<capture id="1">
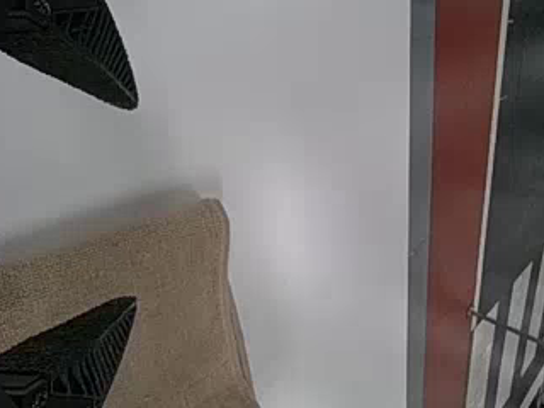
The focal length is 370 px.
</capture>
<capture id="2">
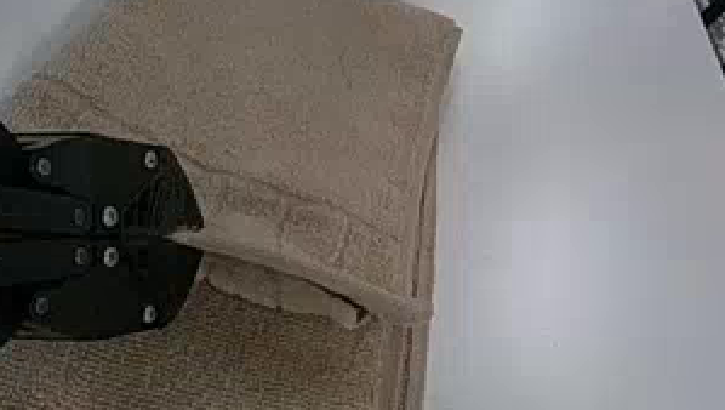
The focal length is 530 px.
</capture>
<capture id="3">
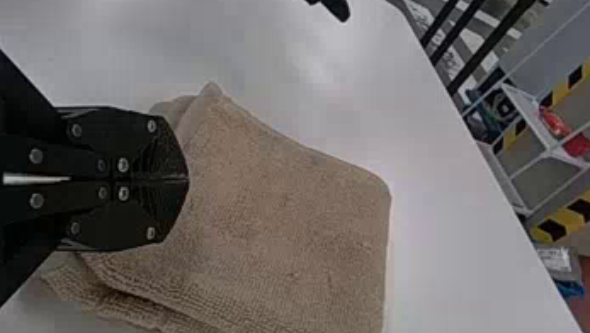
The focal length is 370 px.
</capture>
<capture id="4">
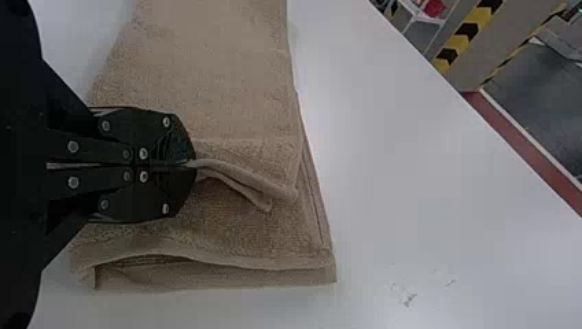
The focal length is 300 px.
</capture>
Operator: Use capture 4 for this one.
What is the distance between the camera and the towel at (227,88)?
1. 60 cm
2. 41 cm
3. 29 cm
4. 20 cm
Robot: 3
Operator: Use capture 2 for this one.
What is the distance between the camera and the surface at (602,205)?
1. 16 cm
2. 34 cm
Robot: 2
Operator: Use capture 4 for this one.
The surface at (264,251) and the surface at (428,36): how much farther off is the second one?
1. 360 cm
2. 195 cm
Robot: 2
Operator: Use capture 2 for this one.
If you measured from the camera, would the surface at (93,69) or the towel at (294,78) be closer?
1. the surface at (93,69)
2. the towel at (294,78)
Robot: 1
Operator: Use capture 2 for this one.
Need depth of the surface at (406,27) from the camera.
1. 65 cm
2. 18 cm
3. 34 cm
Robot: 3
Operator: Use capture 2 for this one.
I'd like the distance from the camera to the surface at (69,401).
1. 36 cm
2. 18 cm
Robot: 2
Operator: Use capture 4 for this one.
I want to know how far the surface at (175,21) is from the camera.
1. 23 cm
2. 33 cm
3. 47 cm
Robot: 2
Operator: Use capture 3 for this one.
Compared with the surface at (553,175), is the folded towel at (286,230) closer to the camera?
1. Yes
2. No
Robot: 1
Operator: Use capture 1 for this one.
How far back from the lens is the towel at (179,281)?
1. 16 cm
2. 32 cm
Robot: 2
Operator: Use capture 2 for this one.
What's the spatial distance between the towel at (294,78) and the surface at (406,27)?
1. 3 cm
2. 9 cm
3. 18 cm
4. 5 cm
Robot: 2
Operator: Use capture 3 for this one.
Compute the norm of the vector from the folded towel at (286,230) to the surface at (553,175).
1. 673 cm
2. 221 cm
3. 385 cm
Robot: 2
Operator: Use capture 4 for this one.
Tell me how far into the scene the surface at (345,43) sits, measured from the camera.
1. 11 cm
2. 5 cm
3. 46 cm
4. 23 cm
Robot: 3
